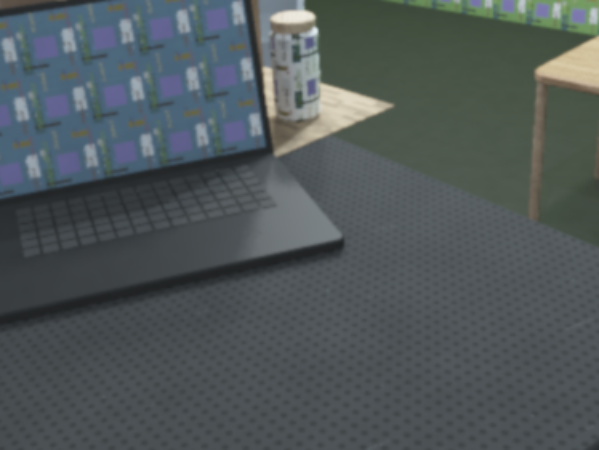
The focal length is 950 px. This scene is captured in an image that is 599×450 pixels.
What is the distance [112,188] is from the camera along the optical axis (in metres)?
1.048

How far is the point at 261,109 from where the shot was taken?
3.592 ft

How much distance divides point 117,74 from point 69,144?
0.095m

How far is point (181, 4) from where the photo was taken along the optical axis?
3.424 feet

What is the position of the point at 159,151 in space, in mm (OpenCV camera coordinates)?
(-159, -84, 1066)

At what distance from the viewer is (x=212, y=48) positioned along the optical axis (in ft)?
3.489

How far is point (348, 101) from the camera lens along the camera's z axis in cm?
126.8

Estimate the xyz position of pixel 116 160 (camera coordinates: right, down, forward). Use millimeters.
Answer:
(-206, -72, 1053)

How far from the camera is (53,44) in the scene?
1.009 meters

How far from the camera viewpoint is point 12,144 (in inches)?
39.92

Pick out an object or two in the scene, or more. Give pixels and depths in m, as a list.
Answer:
- jar (295,66): 1.172 m
- laptop (122,146): 1.052 m

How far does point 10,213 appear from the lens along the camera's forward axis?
39.58 inches
